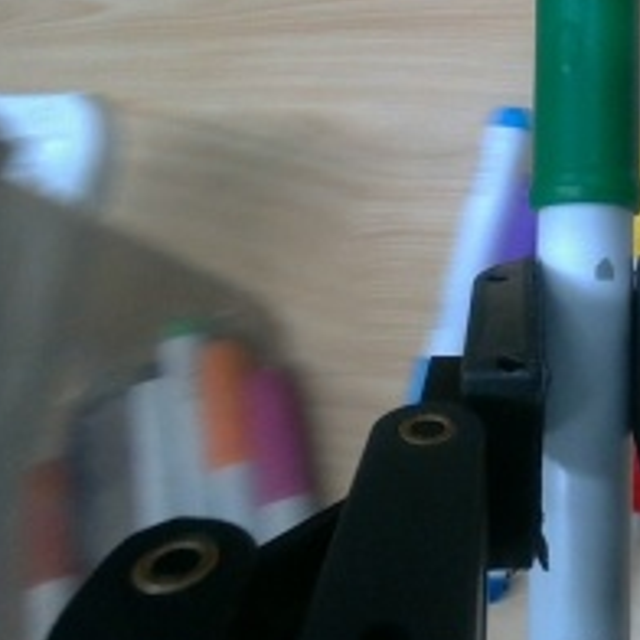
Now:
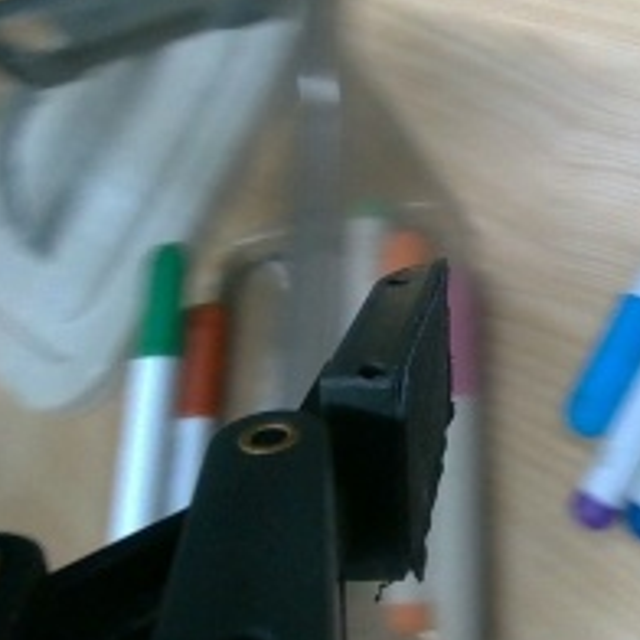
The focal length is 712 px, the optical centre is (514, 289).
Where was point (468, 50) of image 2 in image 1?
[254, 145]
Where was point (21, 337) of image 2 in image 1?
out of view
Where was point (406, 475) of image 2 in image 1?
on the gripper
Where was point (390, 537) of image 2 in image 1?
on the gripper
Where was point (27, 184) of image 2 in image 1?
out of view
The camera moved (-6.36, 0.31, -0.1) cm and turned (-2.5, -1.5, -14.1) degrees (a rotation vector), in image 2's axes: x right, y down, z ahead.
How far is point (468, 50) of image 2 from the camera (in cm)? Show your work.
In image 1: (254, 145)
Lens distortion: small
Corrected for the turn = (254, 145) rotated by (2.5, 1.5, 14.1) degrees = (319, 57)
Disparity in x = 319 − 468 = -149 px
Pixels from centre = 319 − 514 = -195 px
Depth = (focal length × move right − pixels from centre × move ahead) ÷ disparity = (712 × (-6.36) − (-195) × (-0.1)) ÷ (-149) = (-4528.32 − 19.5) ÷ (-149) = -4547.82 ÷ (-149) = 30.5 cm
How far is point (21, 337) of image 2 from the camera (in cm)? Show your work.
In image 1: out of view, so can't triangulate
Estimated depth ≈ 33.4 cm
